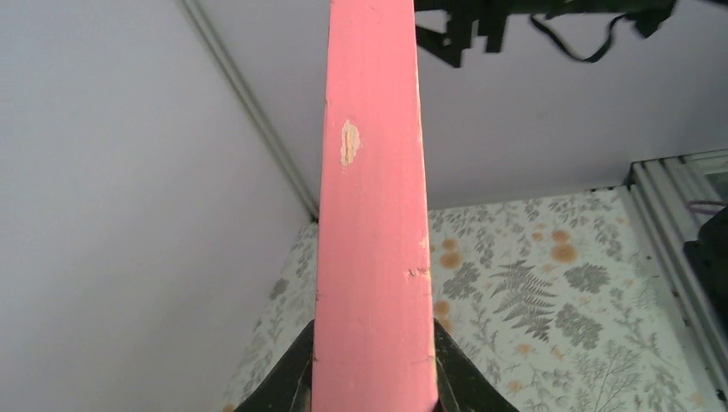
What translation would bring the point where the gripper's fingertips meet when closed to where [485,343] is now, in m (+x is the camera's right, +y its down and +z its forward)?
(0.183, 0.179, 0.474)

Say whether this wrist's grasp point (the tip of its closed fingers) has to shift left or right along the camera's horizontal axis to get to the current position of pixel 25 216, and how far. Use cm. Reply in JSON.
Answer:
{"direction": "left", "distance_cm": 40.2}

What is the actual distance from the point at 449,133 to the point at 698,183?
437 millimetres

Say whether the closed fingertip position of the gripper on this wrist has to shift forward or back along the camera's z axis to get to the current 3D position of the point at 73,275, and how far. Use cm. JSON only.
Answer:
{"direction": "forward", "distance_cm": 37.7}

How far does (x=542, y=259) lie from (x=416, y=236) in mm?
649

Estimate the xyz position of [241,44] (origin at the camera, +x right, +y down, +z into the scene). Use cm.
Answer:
(-24.5, -31.8, 73.0)

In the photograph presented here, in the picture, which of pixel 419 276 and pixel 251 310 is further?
pixel 251 310

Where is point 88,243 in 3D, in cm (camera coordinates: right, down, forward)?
(-37.1, 5.1, 49.3)

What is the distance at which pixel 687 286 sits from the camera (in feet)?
1.719

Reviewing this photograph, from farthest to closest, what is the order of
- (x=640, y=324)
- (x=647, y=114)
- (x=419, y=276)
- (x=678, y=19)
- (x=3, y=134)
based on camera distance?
1. (x=647, y=114)
2. (x=678, y=19)
3. (x=640, y=324)
4. (x=3, y=134)
5. (x=419, y=276)

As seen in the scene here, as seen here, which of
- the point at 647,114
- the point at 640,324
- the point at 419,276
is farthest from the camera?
the point at 647,114

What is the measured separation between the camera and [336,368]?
0.215 feet

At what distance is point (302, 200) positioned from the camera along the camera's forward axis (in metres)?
0.969

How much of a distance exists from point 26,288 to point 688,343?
32.11 inches

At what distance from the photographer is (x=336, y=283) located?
2.78 inches

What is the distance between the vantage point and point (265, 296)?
813 millimetres

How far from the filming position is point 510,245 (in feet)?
2.260

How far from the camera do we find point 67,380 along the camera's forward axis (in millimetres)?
455

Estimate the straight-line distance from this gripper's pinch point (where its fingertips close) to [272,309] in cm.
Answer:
74.4

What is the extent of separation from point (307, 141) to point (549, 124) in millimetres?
507

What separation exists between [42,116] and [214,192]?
0.285m

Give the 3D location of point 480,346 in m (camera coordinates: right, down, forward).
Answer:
(0.177, 0.218, 0.570)

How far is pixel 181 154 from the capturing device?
644 mm

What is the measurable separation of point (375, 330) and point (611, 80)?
2.440 ft

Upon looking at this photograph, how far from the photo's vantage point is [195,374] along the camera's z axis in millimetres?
624

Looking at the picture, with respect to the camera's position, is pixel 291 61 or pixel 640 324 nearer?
pixel 640 324

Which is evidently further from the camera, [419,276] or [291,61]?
[291,61]
